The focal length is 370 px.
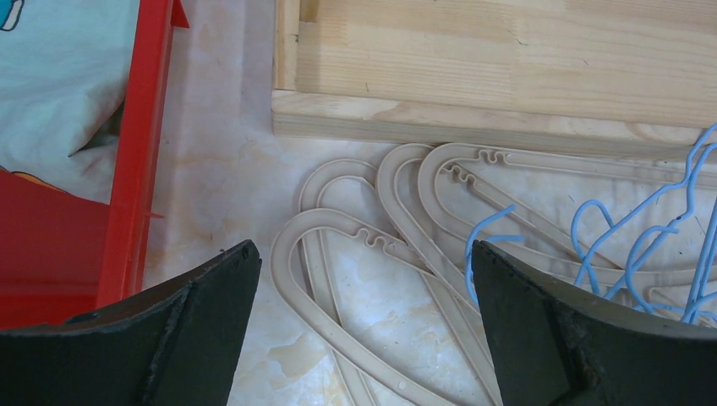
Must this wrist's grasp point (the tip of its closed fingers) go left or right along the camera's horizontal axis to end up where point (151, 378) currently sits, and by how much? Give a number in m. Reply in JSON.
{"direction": "left", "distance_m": 0.045}

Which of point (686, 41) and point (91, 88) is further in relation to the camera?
point (686, 41)

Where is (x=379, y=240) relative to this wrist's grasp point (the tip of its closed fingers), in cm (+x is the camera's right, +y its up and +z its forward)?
(1.2, -1.1, 14.3)

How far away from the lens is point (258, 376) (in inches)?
10.40

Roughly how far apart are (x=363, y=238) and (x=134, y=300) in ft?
0.693

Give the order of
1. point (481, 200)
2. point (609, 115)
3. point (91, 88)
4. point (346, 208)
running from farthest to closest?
point (609, 115)
point (481, 200)
point (346, 208)
point (91, 88)

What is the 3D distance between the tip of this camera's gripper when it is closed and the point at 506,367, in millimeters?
65

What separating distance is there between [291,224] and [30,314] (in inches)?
6.77

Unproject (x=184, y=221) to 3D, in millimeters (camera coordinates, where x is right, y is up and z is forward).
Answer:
(-131, -13, 266)

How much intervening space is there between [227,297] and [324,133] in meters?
0.188

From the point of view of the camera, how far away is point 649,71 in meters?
0.366

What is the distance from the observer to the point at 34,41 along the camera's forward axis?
0.767ft

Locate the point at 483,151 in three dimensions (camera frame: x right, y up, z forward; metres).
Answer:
(0.102, 0.044, 0.315)

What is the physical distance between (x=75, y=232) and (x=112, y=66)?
4.57 inches

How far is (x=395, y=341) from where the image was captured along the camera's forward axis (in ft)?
0.944

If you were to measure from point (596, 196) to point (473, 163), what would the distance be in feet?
0.424

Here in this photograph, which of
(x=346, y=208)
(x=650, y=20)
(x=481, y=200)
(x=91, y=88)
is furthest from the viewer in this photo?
(x=650, y=20)

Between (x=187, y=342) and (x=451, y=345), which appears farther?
(x=451, y=345)

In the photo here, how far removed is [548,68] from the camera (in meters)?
0.341

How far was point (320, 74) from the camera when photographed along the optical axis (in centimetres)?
29.7

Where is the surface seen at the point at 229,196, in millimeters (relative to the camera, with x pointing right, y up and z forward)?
(-102, 5, 274)

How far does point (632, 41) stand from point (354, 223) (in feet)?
1.118

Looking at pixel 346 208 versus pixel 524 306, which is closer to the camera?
pixel 524 306

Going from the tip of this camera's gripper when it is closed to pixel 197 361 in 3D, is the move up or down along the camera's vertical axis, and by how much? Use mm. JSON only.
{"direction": "down", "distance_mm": 22}

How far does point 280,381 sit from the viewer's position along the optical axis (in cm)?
26.7

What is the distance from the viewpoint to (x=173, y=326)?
0.084m

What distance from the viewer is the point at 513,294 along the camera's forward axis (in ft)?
0.350
